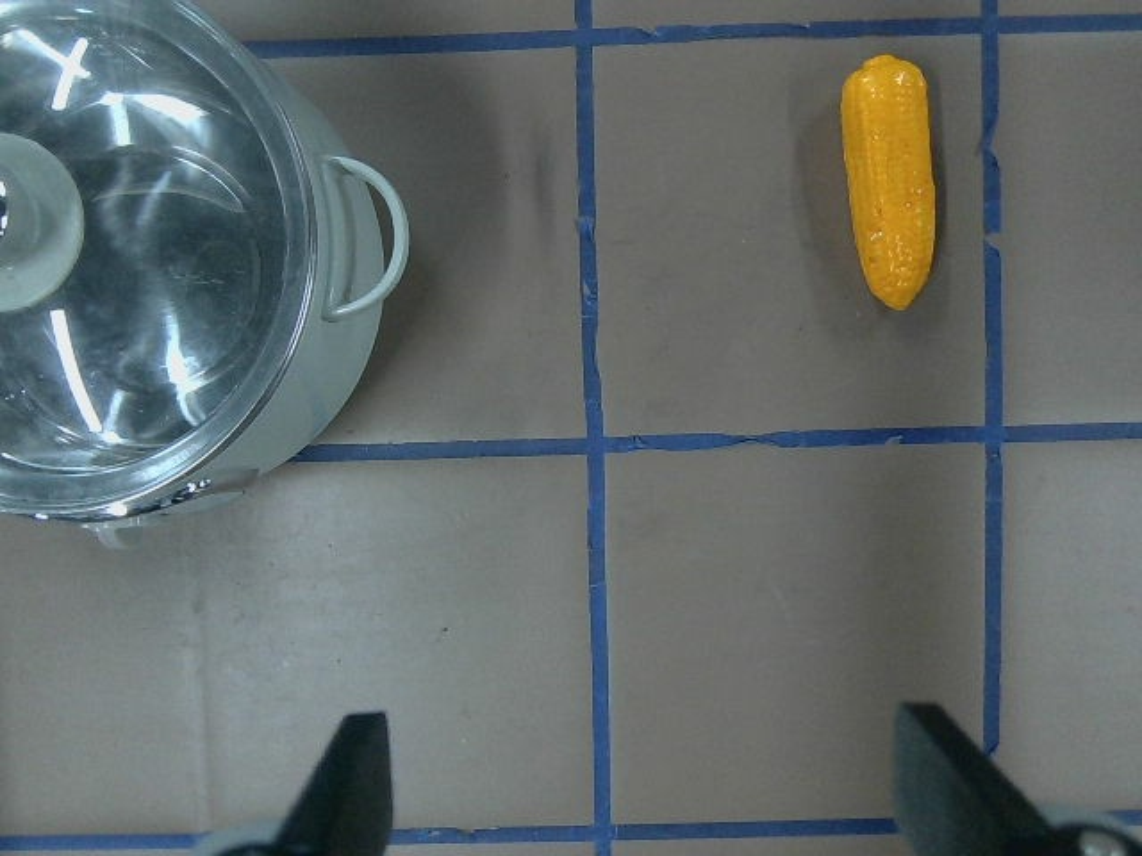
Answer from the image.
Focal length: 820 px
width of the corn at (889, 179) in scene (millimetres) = 46
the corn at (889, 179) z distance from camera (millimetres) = 447
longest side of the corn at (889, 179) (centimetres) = 13.8
